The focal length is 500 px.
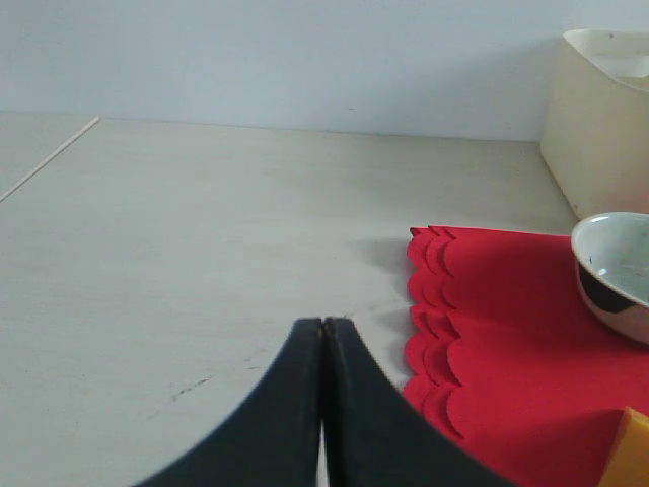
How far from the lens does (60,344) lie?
0.35 m

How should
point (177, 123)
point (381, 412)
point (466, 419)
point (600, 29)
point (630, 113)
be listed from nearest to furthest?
point (381, 412)
point (466, 419)
point (630, 113)
point (600, 29)
point (177, 123)

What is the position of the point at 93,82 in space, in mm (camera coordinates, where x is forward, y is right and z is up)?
(662, -301, 182)

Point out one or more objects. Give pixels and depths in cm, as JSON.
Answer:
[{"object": "red cloth", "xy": [507, 336], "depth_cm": 35.5}]

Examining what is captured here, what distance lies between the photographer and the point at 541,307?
1.248 ft

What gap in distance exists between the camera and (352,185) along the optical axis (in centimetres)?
55.2

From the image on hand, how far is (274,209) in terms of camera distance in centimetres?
50.5

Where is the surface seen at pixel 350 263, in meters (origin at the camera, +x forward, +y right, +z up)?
(0.433, 0.024, -0.037)

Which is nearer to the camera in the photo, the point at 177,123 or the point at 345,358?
the point at 345,358

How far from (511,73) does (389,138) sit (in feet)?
0.54

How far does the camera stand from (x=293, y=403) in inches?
3.11

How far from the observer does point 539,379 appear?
32.3cm

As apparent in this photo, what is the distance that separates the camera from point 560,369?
0.33 meters

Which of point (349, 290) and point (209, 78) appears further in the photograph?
point (209, 78)

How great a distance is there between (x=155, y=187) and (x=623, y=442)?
45.9 cm

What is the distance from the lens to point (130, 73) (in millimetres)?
650

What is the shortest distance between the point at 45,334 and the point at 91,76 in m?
0.42

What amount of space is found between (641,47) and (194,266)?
0.55 meters
